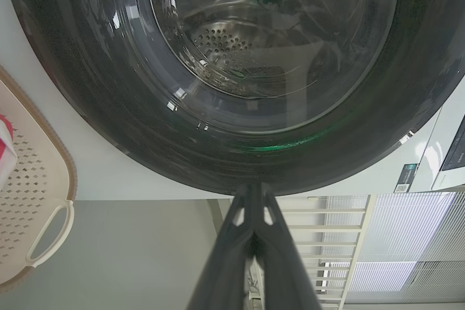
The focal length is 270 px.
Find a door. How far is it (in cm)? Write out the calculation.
Position in the image: (85, 66)
Endpoints: (50, 76), (463, 76)
Size in the image = 463 - 50 = 413 px
True size ≈ 47.0 cm
Depth = focal length × true size / size in the image = 270 × 47.0 / 413 = 30.7 cm
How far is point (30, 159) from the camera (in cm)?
41.8
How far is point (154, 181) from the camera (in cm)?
46.5
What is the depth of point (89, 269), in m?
0.638
